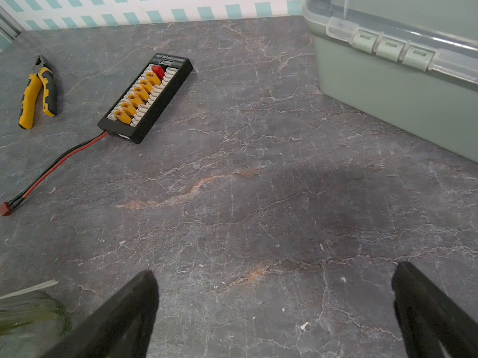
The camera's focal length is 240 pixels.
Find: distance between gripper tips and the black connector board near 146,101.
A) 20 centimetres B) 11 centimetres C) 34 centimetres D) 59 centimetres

C) 34 centimetres

